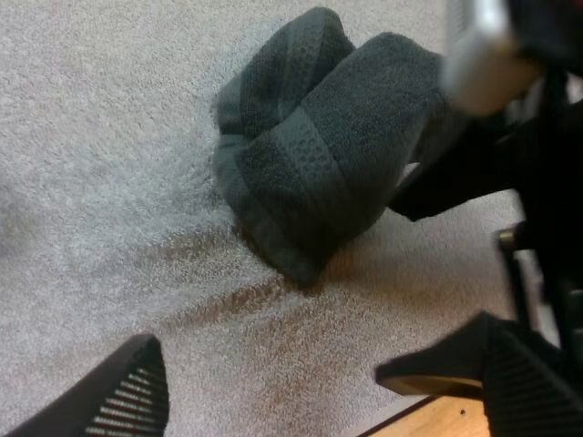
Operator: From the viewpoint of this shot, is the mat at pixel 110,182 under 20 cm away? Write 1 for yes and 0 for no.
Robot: 0
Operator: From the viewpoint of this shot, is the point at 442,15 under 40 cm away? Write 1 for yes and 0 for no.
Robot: 0
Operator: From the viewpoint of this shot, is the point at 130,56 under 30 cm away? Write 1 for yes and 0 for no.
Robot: 0
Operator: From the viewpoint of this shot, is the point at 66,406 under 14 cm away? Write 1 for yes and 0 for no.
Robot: 1
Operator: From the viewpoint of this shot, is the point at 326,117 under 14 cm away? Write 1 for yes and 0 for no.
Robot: 0
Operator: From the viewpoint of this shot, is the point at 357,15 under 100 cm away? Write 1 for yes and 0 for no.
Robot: 1
